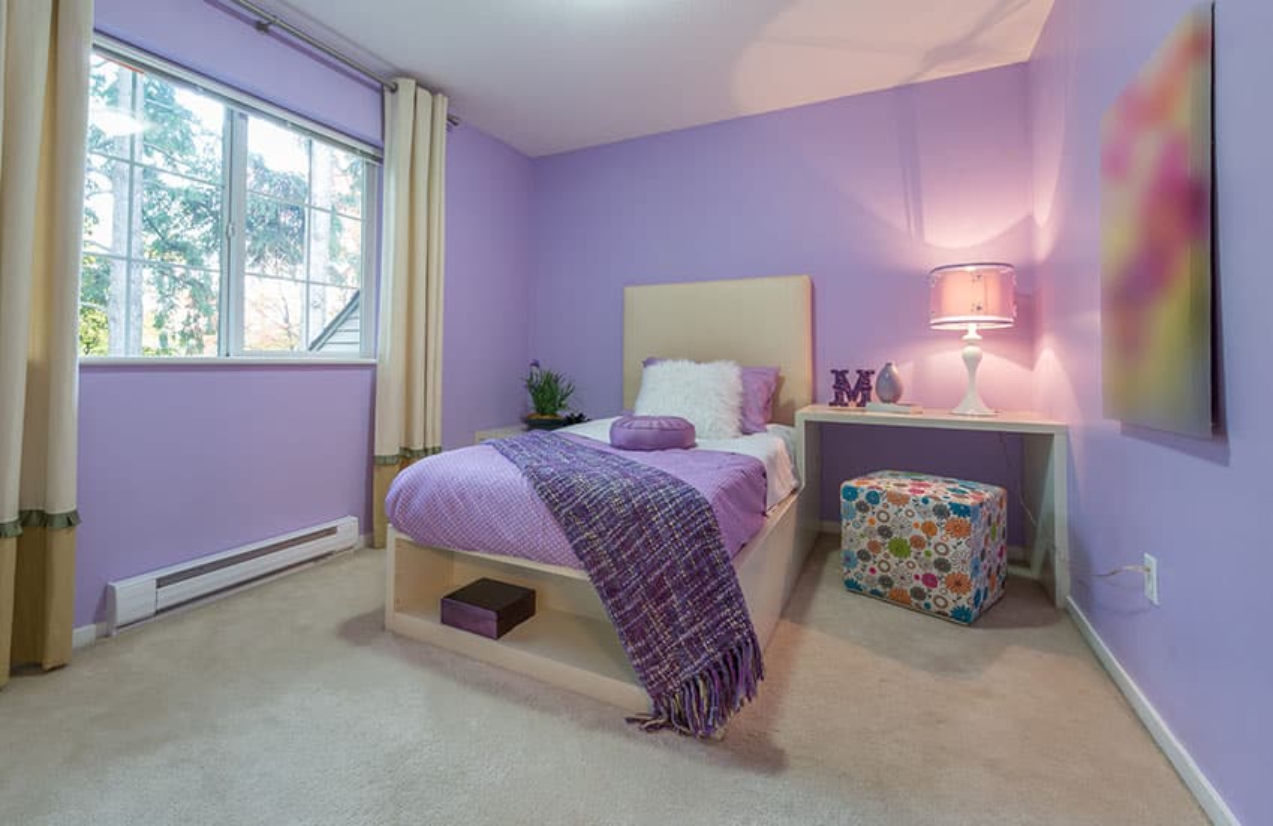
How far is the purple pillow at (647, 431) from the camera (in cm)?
211.7
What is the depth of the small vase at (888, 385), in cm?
259.8
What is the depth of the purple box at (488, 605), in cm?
172.2
